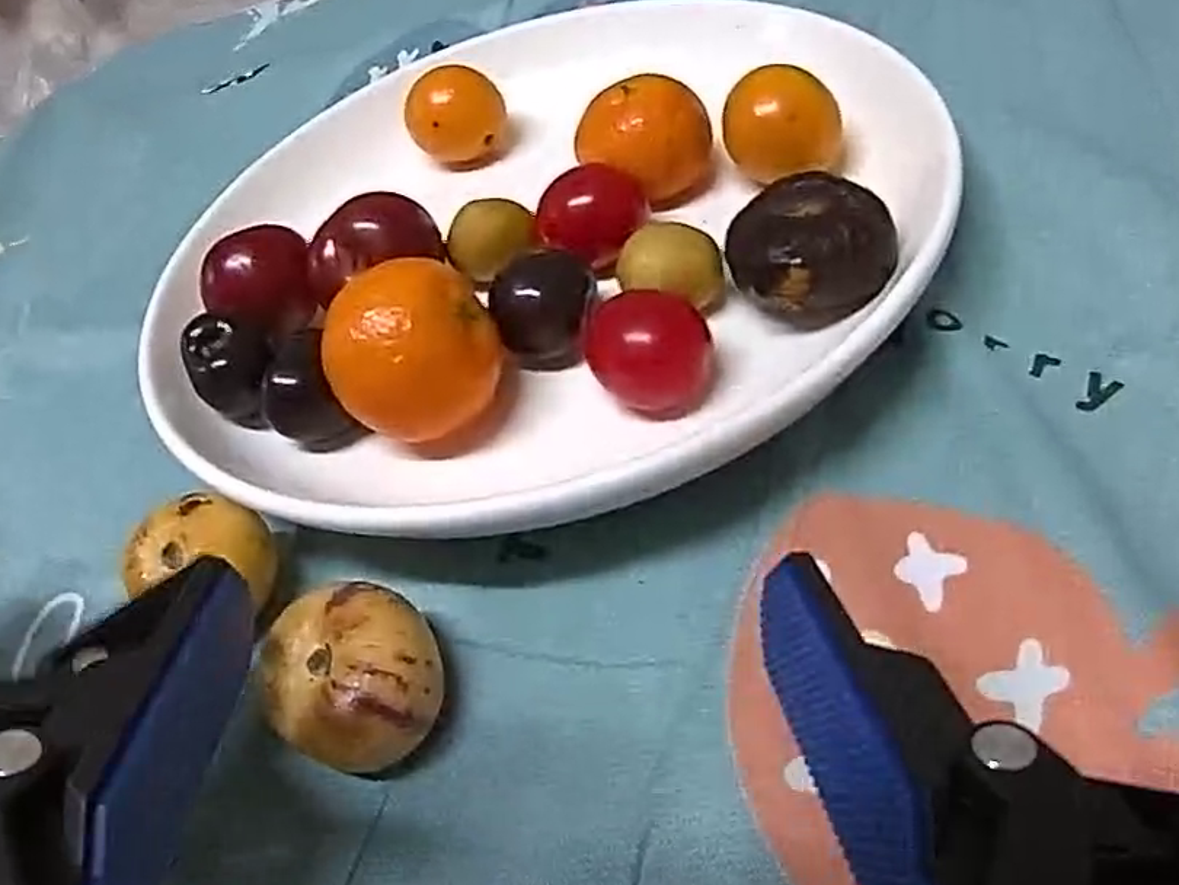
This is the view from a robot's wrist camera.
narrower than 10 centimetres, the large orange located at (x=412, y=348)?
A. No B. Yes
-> B.
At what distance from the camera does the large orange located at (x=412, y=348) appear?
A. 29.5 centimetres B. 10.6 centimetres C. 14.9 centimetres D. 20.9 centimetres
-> D.
